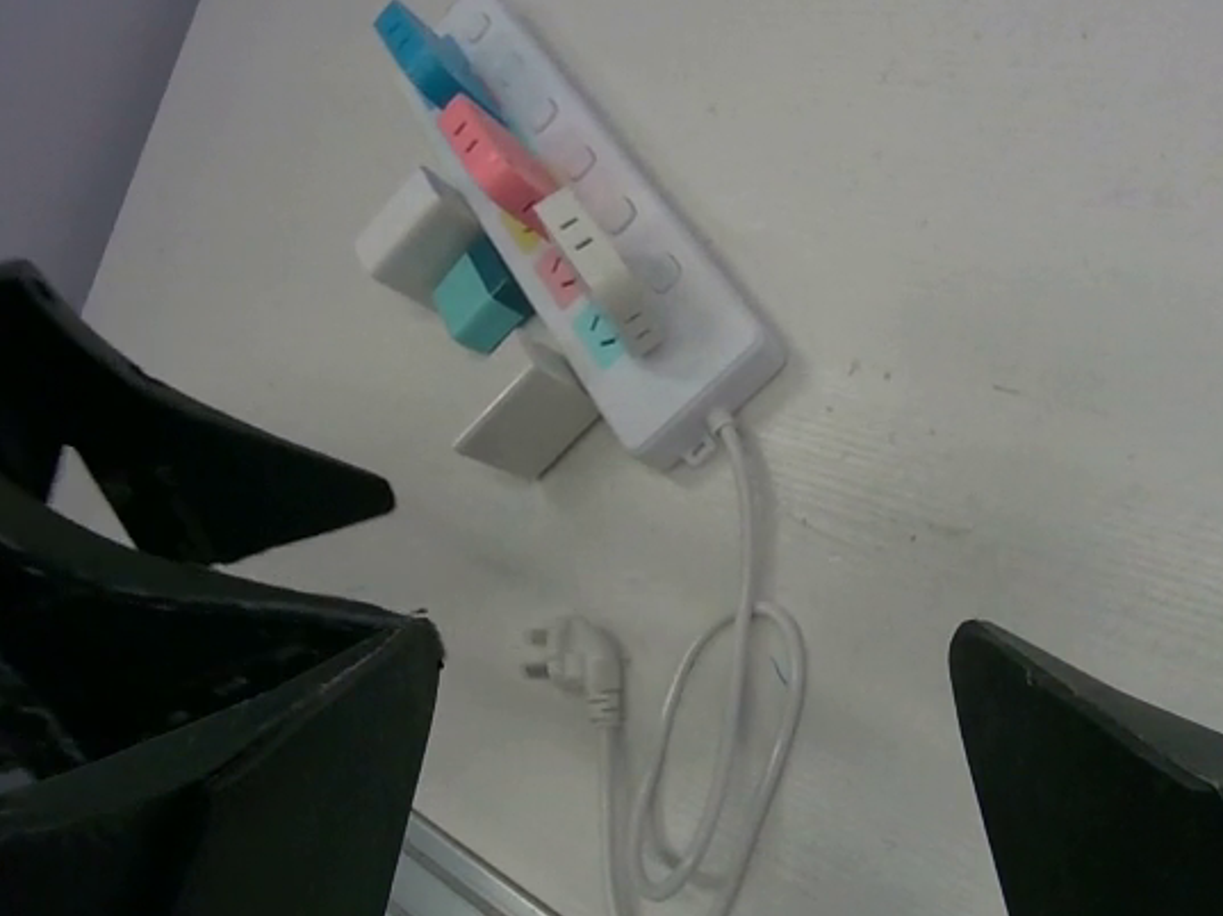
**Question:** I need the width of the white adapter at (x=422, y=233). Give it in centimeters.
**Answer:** Around 4.3 centimetres, I'd say.

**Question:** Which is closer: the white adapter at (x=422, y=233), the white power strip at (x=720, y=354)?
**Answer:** That would be the white power strip.

